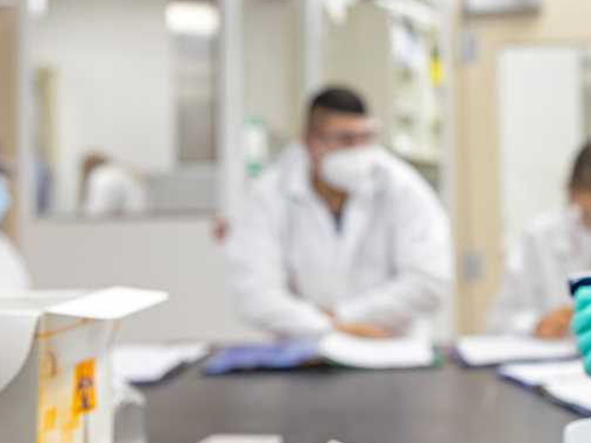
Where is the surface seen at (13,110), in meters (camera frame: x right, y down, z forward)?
(-1.30, -0.53, 4.92)

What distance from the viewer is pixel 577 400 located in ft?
5.52

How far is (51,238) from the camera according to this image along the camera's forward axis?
4892 mm

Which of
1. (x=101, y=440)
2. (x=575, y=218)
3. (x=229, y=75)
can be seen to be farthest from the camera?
(x=229, y=75)

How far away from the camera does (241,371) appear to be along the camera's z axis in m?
2.25

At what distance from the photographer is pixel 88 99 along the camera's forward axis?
219 inches

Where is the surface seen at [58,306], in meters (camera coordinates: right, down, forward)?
(-0.21, 0.08, 0.97)

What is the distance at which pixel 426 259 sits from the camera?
3.13 m

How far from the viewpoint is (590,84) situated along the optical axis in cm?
404

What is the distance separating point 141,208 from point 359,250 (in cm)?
201

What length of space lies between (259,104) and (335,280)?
1.97 m

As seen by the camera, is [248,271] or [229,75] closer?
[248,271]

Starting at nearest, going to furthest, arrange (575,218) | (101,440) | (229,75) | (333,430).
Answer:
(101,440)
(333,430)
(575,218)
(229,75)

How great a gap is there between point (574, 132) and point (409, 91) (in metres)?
1.25

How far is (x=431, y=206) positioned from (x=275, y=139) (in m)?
2.08

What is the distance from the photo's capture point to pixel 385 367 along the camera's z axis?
2232 mm

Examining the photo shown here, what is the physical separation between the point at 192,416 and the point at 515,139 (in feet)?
8.81

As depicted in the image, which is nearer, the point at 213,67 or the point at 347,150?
the point at 347,150

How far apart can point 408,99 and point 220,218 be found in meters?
1.20

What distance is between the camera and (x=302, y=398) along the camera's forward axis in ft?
6.30

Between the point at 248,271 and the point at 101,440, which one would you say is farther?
the point at 248,271

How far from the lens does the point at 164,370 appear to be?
7.20 feet

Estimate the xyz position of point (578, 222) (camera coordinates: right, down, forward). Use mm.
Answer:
(891, 4, 3091)
